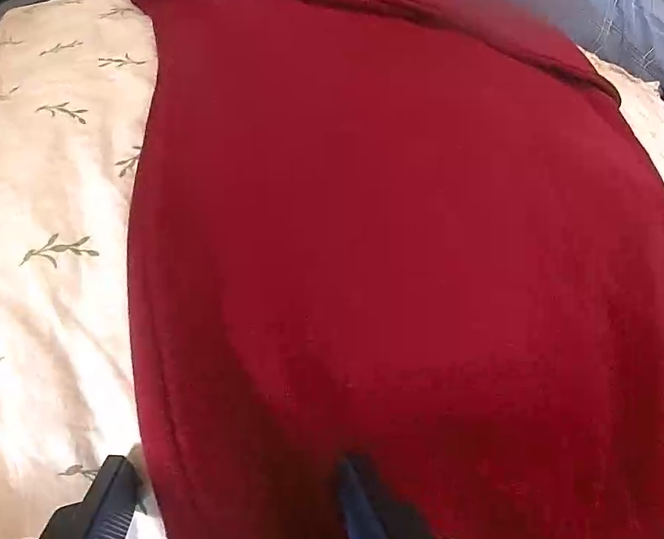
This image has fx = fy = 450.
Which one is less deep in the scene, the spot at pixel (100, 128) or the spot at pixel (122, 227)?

the spot at pixel (122, 227)

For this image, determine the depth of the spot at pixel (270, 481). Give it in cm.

about 10.1 centimeters

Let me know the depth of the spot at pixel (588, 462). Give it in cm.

about 12.8 centimeters

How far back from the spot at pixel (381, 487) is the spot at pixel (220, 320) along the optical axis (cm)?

about 2.9 centimeters

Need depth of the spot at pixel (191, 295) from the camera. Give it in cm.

about 12.0 centimeters

